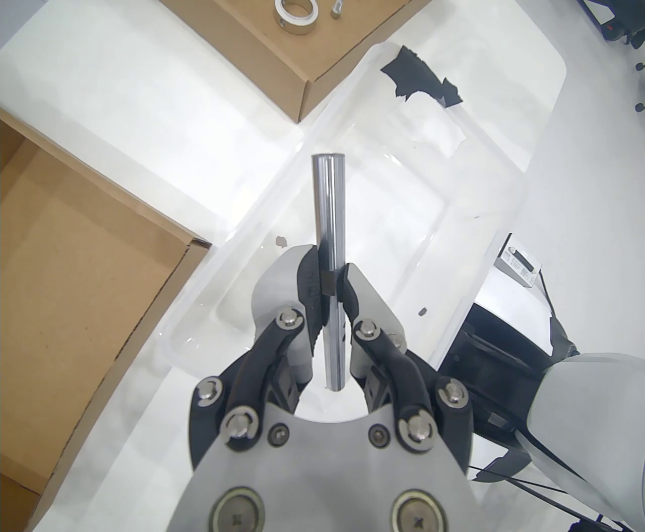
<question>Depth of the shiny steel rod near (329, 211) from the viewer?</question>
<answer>around 113 mm</answer>
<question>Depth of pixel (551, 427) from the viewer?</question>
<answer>around 344 mm</answer>
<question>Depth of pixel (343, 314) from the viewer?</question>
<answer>around 137 mm</answer>
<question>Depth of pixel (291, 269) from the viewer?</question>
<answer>around 107 mm</answer>
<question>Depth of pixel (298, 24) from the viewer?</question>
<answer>around 255 mm</answer>
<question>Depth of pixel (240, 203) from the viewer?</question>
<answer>around 254 mm</answer>
